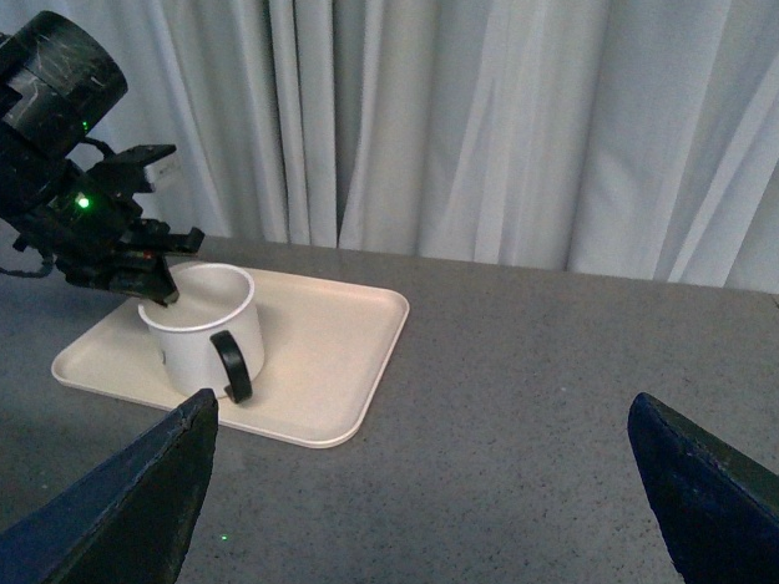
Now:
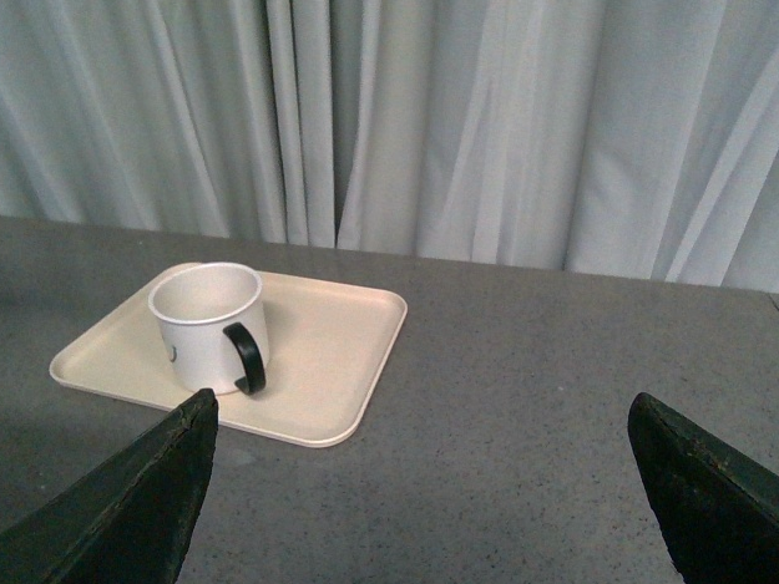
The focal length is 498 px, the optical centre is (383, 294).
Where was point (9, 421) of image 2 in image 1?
[10, 420]
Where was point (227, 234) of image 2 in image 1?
[228, 233]
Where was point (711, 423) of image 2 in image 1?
[713, 425]
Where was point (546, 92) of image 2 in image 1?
[549, 92]
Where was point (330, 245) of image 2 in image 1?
[332, 245]
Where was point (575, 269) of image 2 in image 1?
[577, 270]
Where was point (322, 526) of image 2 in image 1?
[324, 526]
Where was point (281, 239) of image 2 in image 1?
[282, 238]
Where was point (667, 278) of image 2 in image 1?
[670, 278]
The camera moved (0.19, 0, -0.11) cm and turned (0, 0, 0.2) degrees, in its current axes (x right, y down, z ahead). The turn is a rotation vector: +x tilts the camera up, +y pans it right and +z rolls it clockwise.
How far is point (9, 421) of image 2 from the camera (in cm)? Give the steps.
In image 1: (10, 420)
Lens distortion: small
Without the rotation = (10, 420) rotated by (0, 0, -0.2) degrees = (10, 421)
Shift in x = 10 - 9 = 1 px, too small to triangulate
Depth by eye ≈ 41.7 cm
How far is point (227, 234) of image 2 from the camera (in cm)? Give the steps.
In image 1: (228, 233)
Lens distortion: small
Without the rotation = (228, 233) rotated by (0, 0, -0.2) degrees = (228, 234)
Shift in x = 228 - 227 = 1 px, too small to triangulate
Depth by eye ≈ 72.0 cm
